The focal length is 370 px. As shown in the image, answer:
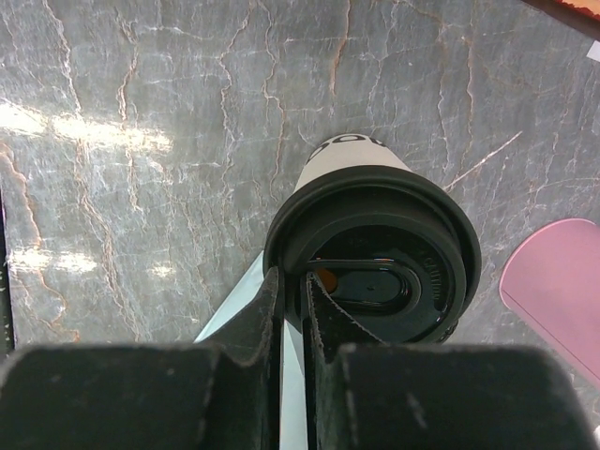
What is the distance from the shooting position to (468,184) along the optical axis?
0.280 meters

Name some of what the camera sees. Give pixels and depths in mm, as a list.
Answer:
- black lid [394, 253]: 139 mm

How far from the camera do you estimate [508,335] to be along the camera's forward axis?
37.8 cm

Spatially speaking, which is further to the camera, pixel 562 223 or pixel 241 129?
pixel 562 223

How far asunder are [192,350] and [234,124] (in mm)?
204

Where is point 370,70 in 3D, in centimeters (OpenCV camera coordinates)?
(4.5, -9.6, 22.7)

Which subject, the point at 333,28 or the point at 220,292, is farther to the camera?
the point at 220,292

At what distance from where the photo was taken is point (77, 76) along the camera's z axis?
0.197m

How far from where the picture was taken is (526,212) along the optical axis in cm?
30.5

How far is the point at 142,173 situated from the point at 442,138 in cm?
20.4

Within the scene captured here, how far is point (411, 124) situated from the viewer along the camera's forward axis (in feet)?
0.815

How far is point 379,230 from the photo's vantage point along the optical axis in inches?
5.32

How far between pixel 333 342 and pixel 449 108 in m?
0.222

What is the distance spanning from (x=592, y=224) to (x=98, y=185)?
0.390 metres

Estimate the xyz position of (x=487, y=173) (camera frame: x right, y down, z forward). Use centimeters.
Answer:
(14.6, -4.0, 28.0)

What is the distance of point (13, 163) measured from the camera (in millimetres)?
211

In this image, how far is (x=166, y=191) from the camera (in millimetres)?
236

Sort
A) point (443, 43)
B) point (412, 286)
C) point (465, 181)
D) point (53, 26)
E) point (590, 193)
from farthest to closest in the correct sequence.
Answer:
point (590, 193) > point (465, 181) > point (443, 43) > point (53, 26) > point (412, 286)
